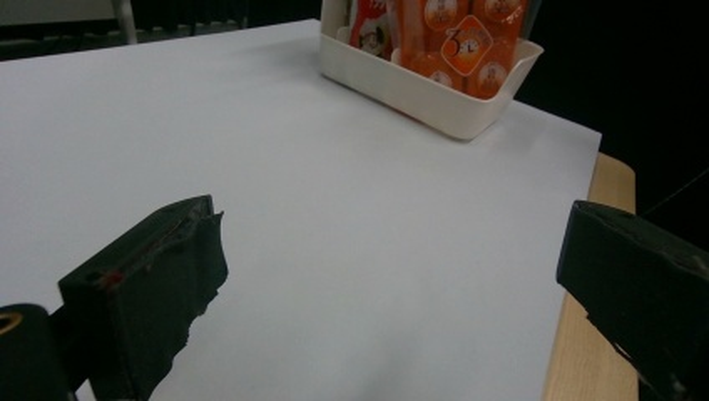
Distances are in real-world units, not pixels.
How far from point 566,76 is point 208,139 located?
1.809ft

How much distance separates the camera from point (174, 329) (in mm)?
67

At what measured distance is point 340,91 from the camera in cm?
43.0

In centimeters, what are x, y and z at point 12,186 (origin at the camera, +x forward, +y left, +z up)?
(21.9, 20.8, 0.9)

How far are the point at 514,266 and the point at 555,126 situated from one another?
0.316m

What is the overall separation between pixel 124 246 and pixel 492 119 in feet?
1.324

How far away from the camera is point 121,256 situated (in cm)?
5.9

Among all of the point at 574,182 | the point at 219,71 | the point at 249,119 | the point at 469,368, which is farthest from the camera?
the point at 219,71

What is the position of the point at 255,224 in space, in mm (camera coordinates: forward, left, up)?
(236, 65, -15)

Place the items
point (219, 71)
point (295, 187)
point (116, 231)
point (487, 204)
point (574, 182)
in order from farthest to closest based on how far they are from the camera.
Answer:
1. point (219, 71)
2. point (574, 182)
3. point (487, 204)
4. point (295, 187)
5. point (116, 231)

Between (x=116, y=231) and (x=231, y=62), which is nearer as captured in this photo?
(x=116, y=231)

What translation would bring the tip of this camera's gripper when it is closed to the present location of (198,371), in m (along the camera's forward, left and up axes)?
(0.046, 0.079, -0.068)

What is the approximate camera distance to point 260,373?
0.164 m

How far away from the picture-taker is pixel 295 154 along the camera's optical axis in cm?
30.8

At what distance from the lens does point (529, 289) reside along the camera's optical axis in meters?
0.239

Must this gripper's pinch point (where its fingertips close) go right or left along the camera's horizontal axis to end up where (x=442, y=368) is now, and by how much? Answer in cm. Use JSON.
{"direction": "right", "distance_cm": 3.5}

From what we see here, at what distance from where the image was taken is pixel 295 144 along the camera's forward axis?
32.0cm

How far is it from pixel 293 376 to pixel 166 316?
0.118 metres

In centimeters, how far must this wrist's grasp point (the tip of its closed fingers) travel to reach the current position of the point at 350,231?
13.6

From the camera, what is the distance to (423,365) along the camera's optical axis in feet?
0.601

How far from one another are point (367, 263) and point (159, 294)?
17.3 centimetres

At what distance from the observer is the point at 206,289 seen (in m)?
0.079

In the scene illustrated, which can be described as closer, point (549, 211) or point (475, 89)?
point (549, 211)

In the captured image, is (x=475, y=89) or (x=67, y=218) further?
(x=475, y=89)

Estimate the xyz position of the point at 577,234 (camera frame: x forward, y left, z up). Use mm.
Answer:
(81, -50, -8)

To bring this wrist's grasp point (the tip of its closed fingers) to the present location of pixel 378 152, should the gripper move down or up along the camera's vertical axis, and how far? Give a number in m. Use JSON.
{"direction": "up", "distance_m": 0.052}

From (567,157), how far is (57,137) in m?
0.485
